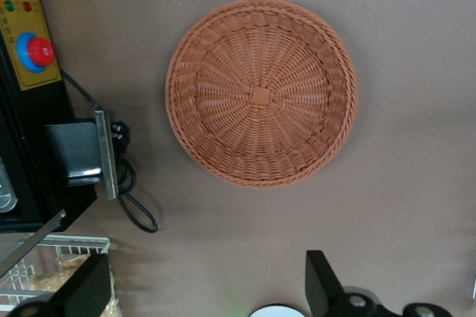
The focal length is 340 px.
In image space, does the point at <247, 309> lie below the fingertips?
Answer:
yes
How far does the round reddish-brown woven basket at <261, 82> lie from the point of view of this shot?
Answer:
roughly 21.4 inches
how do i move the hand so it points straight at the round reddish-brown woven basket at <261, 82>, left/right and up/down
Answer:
right by 1.1 inches and up by 3.3 inches
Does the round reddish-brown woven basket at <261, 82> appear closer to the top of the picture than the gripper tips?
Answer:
yes
